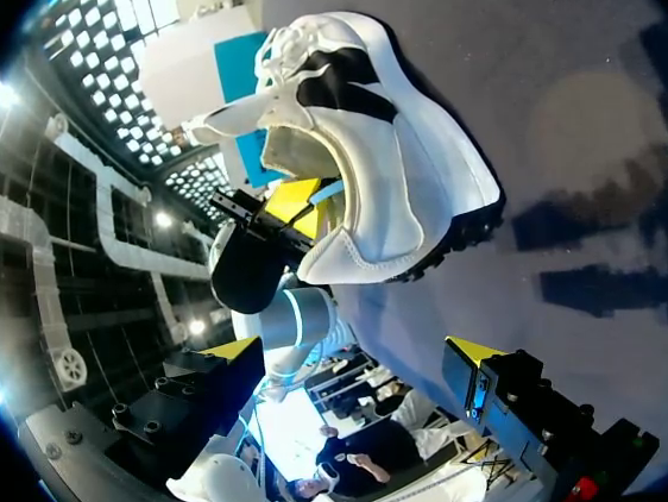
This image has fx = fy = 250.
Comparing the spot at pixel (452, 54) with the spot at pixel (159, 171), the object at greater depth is the spot at pixel (159, 171).
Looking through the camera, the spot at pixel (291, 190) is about 16.3 cm away.
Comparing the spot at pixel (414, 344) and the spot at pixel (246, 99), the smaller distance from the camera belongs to the spot at pixel (246, 99).
